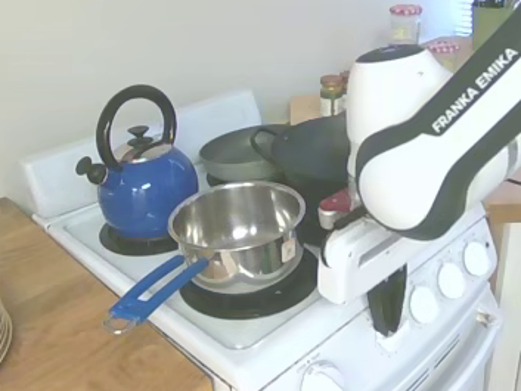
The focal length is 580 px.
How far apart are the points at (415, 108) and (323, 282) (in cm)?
20.4
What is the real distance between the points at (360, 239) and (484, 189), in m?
0.15
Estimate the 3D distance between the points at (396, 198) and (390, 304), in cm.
26.8
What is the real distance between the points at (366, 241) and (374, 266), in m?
0.04
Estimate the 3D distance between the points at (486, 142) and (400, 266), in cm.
29.9
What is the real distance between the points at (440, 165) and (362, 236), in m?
0.18
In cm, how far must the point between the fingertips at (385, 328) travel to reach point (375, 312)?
3.4
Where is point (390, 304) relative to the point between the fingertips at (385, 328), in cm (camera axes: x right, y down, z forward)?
-0.1, -3.7, -3.1
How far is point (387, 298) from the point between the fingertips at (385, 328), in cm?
6.1
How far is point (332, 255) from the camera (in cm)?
59.1
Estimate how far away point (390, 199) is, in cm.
46.3
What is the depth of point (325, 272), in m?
0.60
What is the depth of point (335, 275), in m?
0.59
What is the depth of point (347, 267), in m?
0.59
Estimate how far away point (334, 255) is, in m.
0.59
